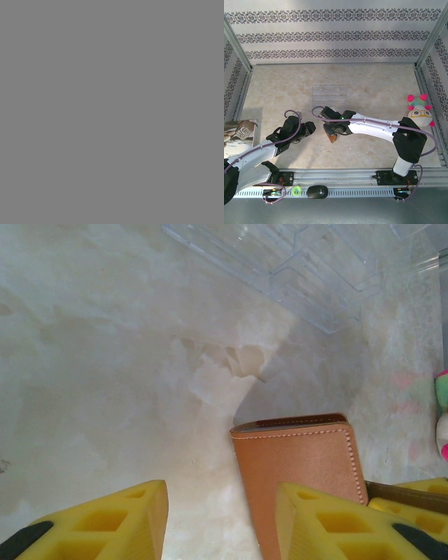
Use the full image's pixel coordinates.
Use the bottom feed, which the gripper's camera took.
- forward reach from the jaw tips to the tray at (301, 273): 0.218 m
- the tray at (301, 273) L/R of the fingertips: Right
